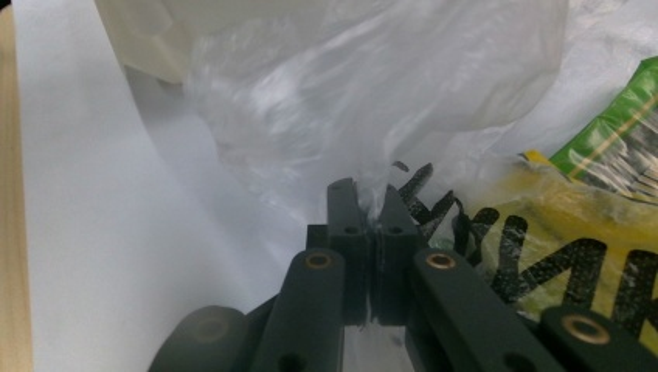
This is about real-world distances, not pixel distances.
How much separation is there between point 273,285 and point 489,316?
0.101 metres

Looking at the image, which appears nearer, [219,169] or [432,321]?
[432,321]

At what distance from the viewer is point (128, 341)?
5.33 inches

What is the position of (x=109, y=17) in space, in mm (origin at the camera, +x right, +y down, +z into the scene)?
(-104, -80, 158)

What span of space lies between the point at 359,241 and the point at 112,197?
157 millimetres

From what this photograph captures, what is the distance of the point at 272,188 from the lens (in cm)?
15.9

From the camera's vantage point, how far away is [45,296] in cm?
15.1

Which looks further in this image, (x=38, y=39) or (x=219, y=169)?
(x=38, y=39)

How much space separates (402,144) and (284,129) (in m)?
0.057

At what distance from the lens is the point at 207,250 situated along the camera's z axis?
0.153m

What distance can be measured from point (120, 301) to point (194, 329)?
0.378 feet

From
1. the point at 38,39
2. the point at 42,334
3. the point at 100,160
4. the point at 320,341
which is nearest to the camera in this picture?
the point at 320,341

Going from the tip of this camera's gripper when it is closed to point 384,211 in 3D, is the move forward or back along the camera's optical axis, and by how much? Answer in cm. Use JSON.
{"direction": "back", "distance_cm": 2.6}

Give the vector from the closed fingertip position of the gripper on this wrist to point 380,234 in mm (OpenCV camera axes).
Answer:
(3, 5, -35)

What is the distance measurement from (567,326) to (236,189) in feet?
0.473

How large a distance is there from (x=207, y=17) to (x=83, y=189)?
11.4 cm

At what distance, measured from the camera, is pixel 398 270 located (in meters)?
0.076

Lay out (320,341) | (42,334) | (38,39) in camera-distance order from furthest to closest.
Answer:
(38,39) > (42,334) > (320,341)

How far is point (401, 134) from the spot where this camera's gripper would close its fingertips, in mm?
48

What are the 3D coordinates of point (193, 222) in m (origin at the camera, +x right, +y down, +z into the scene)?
(-0.065, 0.018, 0.162)

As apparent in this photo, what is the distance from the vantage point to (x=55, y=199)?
0.181 metres

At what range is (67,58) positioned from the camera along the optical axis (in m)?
0.253

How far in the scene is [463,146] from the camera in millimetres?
141

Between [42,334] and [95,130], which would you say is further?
[95,130]

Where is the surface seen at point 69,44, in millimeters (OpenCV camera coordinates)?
(-204, -111, 263)

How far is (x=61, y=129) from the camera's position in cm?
21.1

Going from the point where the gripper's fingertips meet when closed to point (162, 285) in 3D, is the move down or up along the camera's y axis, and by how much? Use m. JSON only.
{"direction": "down", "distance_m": 0.037}
